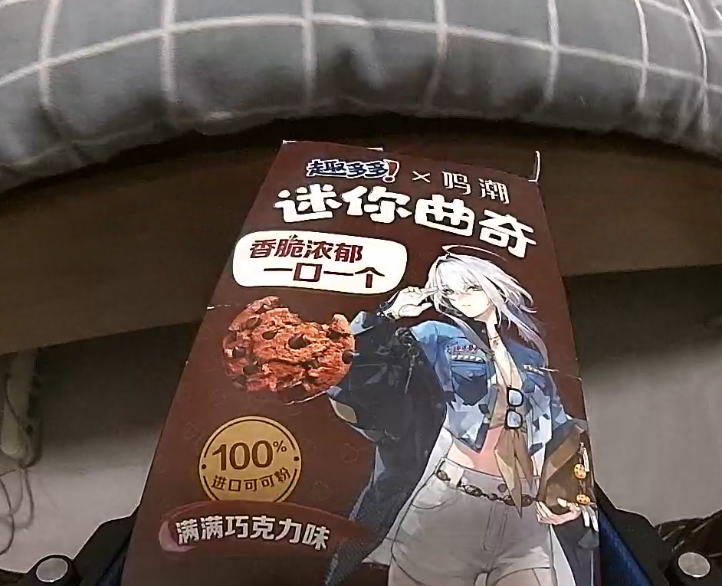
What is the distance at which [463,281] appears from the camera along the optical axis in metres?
0.113

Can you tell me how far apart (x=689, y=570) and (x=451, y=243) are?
0.095 metres

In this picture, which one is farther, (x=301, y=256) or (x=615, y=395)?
(x=615, y=395)

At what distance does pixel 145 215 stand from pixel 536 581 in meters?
0.228

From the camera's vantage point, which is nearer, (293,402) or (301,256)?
(293,402)

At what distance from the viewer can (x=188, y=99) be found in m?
0.148

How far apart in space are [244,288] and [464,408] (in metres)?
0.056

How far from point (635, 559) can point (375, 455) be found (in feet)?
0.173

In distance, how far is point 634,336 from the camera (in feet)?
2.196

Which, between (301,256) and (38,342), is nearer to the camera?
(301,256)

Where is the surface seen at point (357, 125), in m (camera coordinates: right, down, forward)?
(-0.002, -0.077, 0.208)

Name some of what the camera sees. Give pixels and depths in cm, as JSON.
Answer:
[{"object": "dark brown cookie box", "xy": [366, 411], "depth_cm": 8.8}]

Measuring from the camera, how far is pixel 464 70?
163mm

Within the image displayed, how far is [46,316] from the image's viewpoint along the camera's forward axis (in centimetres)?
28.7

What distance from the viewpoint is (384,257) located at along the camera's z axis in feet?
0.381

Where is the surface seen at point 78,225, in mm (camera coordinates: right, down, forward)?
(-146, -39, 212)

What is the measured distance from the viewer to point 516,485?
0.260 feet

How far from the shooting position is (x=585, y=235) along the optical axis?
0.329 metres
